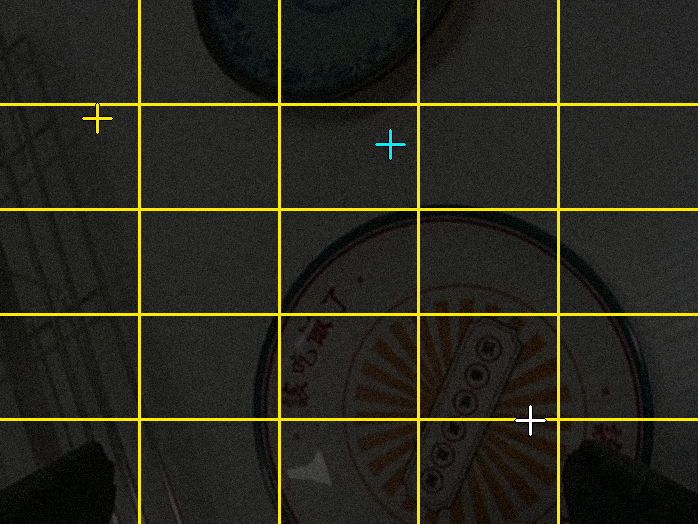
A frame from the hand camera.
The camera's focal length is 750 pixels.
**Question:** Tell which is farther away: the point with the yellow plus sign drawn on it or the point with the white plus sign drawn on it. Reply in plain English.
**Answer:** The point with the yellow plus sign drawn on it is the more distant one.

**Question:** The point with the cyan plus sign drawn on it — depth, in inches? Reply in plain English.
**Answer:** Roughly 14.0 in from the viewpoint.

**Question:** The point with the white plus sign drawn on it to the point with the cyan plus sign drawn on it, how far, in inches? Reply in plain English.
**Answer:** roughly 5.6 in

